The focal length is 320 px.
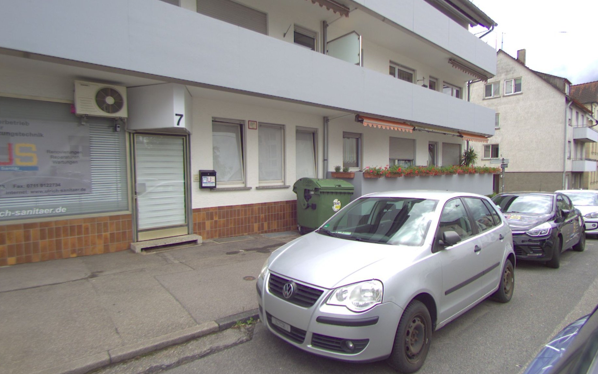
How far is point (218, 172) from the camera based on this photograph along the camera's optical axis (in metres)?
7.61

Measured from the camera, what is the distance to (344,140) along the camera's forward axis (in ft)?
34.7

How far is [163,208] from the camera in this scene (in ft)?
22.1

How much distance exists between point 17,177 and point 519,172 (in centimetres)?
3239

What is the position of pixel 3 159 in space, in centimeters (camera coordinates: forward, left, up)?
(506, 467, 42)

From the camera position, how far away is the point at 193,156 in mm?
7055

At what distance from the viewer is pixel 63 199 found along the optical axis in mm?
5566

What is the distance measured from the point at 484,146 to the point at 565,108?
20.6ft

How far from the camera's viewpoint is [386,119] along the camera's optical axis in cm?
981

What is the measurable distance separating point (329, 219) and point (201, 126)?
432 centimetres

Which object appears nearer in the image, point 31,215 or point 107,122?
point 31,215

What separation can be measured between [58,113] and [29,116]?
15.7 inches

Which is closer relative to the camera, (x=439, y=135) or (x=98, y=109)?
(x=98, y=109)

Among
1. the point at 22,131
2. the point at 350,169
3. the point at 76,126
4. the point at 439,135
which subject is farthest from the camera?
the point at 439,135

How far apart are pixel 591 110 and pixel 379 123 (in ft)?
112

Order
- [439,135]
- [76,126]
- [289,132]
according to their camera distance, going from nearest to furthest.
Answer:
[76,126] → [289,132] → [439,135]

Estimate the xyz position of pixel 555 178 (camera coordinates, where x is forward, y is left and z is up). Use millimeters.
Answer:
(25738, -20417, 688)

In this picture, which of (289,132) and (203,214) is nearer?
(203,214)

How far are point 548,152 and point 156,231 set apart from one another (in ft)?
99.2

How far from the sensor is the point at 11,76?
508cm

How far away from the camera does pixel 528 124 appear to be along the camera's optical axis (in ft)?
88.1

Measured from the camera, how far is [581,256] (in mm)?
7063

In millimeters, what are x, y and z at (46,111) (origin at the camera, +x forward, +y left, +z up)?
(5364, 4238, 1227)
